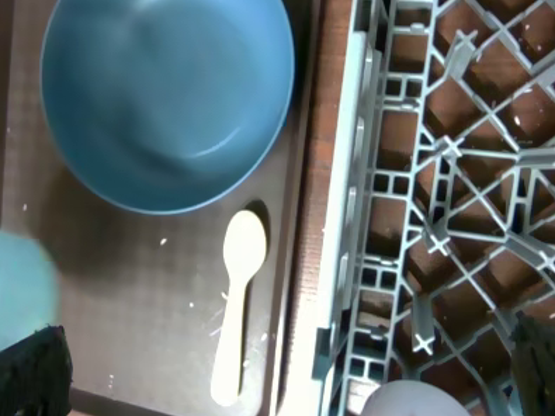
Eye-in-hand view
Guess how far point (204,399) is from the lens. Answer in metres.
Its depth is about 0.38 m.

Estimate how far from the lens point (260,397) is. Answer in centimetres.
Maybe 37 cm.

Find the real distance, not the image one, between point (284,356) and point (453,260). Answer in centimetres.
It's about 15 cm.

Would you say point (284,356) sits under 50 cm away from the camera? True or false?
True

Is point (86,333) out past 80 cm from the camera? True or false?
False

